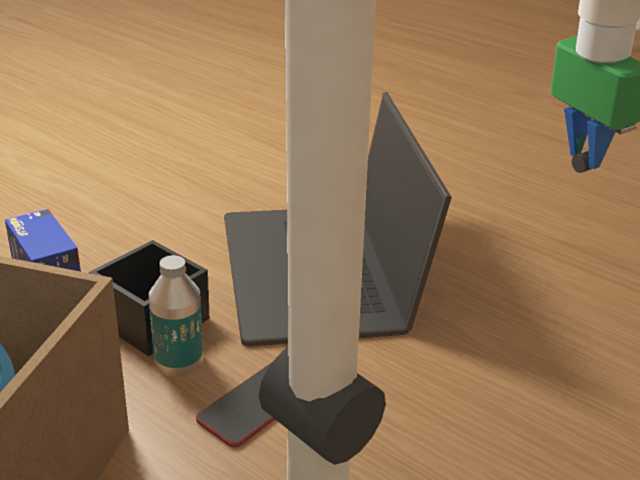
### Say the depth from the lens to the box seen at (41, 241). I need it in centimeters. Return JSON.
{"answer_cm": 119.9}

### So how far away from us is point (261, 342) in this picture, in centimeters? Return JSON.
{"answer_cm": 112.1}

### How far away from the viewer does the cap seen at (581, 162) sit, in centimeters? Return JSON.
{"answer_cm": 93.7}

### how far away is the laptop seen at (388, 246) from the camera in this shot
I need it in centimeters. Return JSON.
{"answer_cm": 125.2}

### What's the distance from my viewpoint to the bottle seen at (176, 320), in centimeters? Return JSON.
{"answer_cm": 101.8}

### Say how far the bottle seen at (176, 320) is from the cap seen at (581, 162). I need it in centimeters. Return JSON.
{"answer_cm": 51.4}

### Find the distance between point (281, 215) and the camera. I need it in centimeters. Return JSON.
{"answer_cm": 140.1}

